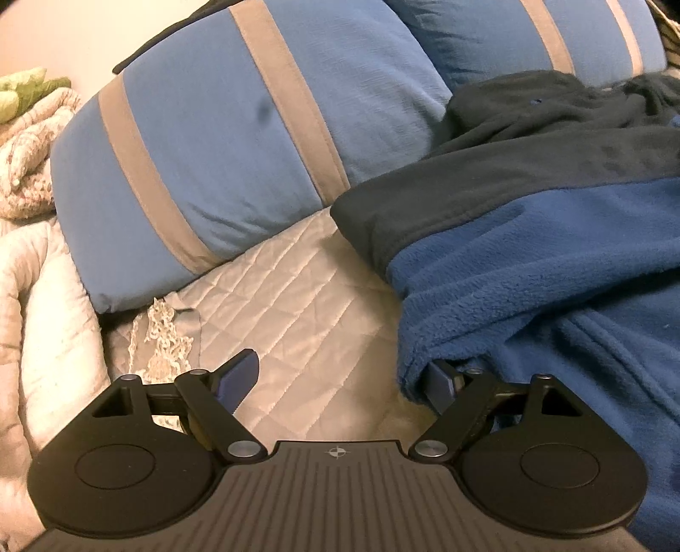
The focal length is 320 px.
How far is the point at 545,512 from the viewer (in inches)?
1.42

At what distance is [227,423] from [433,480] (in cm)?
5.0

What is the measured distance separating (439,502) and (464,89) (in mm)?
409

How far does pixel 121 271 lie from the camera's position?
1.213 ft

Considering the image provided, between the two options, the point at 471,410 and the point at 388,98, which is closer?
the point at 471,410

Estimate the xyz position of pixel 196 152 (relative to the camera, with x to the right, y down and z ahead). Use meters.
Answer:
(-0.173, -0.159, 0.327)

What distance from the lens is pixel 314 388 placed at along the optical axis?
203mm

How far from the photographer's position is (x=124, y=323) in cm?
41.0

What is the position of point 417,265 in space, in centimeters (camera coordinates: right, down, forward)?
(4.8, -1.2, 19.3)

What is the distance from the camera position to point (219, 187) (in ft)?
1.146

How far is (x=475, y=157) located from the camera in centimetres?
24.5

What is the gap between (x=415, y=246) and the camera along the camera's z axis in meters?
0.199

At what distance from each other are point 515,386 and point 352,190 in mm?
240

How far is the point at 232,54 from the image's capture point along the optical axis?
291 millimetres

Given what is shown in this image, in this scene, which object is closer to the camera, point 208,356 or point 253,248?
point 208,356

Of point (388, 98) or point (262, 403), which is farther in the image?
point (388, 98)

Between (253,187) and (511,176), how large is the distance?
0.282 meters
